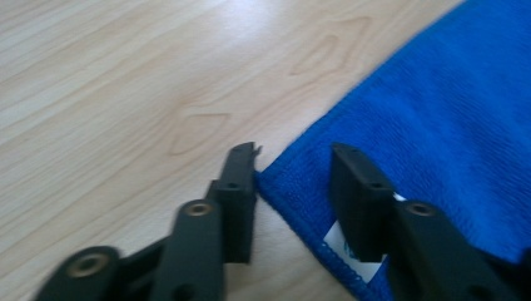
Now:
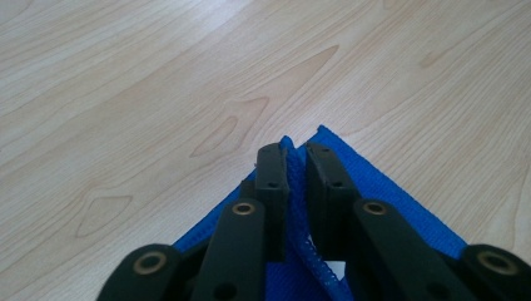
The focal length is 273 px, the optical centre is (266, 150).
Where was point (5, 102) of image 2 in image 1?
[87, 23]
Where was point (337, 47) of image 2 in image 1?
out of view
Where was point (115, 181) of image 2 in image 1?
[208, 98]
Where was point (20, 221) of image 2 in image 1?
[111, 137]
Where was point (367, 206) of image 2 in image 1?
on the gripper
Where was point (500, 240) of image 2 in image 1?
out of view
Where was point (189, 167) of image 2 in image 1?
[290, 85]
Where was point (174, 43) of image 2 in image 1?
out of view
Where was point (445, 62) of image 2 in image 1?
out of view
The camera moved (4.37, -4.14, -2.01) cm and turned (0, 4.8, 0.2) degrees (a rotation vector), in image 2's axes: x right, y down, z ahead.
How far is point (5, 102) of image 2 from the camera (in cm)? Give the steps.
In image 1: (87, 23)
Lens distortion: small
With the camera's turn undone = (87, 23) rotated by (0, -4.8, -0.2) degrees = (52, 16)
Shift in y = 16 - 102 = -86 px
Pixels from centre = 16 - 150 = -134 px
Depth = (focal length * move down - pixels from centre * move ahead) / shift = (273 * (-4.14) - (-134) * (-2.01)) / (-86) = (-1130.22 - 269.34) / (-86) = -1399.56 / (-86) = 16.3 cm
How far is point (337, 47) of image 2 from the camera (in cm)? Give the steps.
In image 1: out of view, so can't triangulate
Depth by eye: about 20.1 cm
